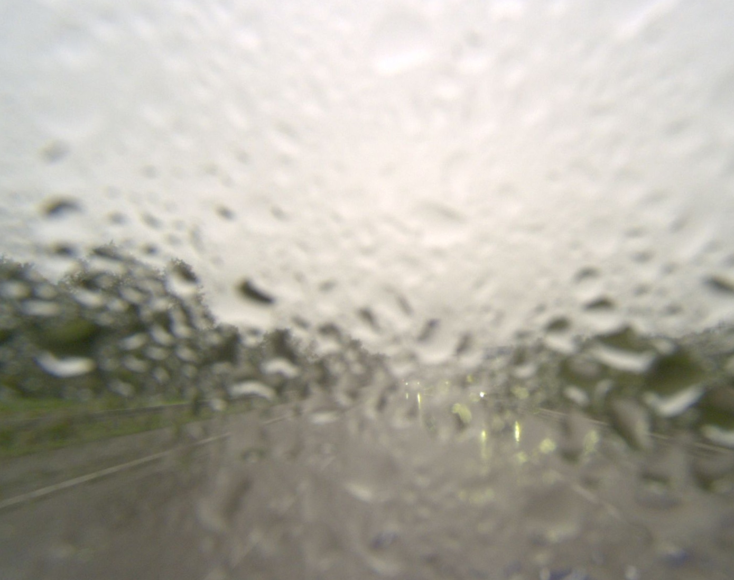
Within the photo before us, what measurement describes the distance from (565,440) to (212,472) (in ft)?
26.5

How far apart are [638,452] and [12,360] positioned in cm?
6962

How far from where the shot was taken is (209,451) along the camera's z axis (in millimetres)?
11422

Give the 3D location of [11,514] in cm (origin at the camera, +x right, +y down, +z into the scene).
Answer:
(-475, 303, 642)

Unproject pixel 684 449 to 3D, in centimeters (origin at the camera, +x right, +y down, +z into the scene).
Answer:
(796, 394, 1087)

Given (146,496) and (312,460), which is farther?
(312,460)

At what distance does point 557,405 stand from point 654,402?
28.0ft

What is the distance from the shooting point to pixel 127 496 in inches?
282

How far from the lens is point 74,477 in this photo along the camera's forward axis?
8755 mm

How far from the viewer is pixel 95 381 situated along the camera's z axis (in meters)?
72.5

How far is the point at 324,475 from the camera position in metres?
8.12

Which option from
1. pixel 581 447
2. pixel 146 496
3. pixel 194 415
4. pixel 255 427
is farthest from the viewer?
pixel 194 415

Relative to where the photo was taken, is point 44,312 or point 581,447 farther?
point 44,312

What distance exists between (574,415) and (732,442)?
9408 millimetres

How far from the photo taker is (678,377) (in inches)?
568

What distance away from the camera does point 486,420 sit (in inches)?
883

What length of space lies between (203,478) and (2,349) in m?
67.3

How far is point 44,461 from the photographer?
36.0 ft

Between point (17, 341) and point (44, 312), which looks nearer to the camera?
point (17, 341)

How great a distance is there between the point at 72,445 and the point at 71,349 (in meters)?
53.7

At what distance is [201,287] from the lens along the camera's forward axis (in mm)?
59990

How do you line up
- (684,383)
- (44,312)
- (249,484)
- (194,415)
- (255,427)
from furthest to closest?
(44,312), (194,415), (255,427), (684,383), (249,484)

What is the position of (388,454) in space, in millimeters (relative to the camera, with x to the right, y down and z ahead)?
(398, 2884, 8043)
